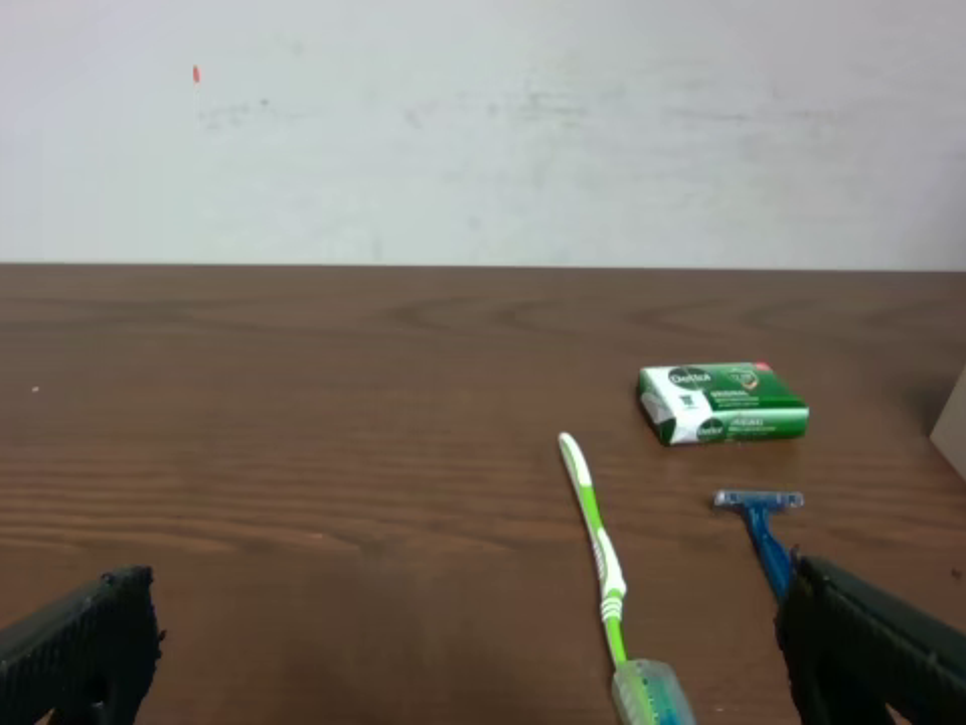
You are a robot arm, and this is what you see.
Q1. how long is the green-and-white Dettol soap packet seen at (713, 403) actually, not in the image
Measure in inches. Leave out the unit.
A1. 3.6

